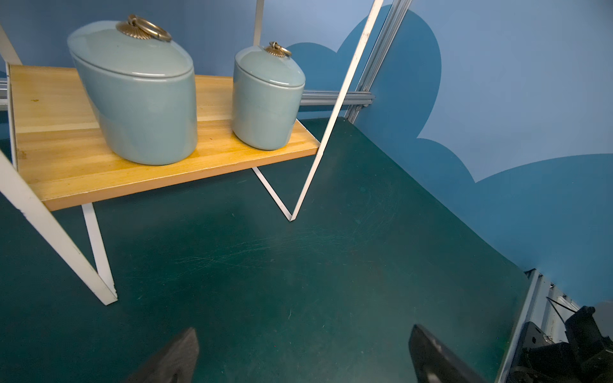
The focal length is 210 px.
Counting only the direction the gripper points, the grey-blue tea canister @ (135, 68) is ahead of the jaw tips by 10.4 cm.
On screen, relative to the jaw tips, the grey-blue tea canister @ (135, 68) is higher.
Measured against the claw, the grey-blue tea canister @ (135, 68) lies left.
